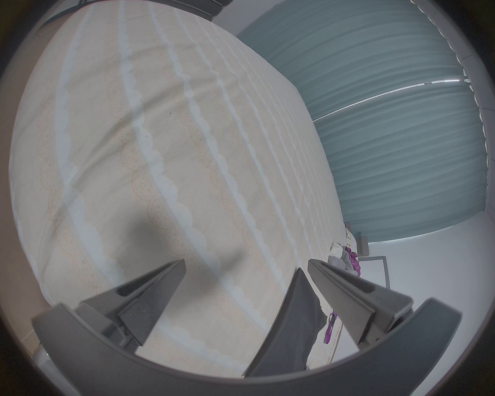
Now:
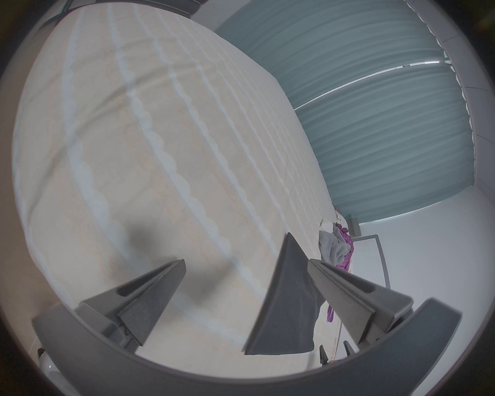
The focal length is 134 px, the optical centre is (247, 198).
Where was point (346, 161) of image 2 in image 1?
[362, 178]
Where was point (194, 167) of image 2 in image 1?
[211, 217]
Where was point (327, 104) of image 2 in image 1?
[346, 118]
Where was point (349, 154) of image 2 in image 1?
[365, 171]
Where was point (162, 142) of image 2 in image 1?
[176, 190]
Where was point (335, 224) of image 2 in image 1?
[344, 248]
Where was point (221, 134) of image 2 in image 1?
[241, 169]
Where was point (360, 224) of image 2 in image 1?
[369, 243]
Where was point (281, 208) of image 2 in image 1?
[295, 242]
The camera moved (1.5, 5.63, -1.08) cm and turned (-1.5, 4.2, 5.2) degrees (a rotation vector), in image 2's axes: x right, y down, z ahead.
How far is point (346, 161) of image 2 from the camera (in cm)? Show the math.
Match in image 1: (362, 178)
Lens distortion: too large to triangulate
Depth by eye ≈ 126.8 cm
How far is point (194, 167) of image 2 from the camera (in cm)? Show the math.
Match in image 1: (211, 217)
Lens distortion: small
With the camera's turn undone = (211, 217) rotated by (1.5, -4.2, -5.2) degrees = (202, 218)
Shift in y = 218 - 167 = 51 px
Pixels from centre = 218 - 198 = 20 px
Depth = (focal length × move down - pixels from centre × move ahead) / shift = (134 × 5.63 - 20 × (-1.08)) / 51 = (754.42 - (-21.6)) / 51 = 776.02 / 51 = 15.2 cm
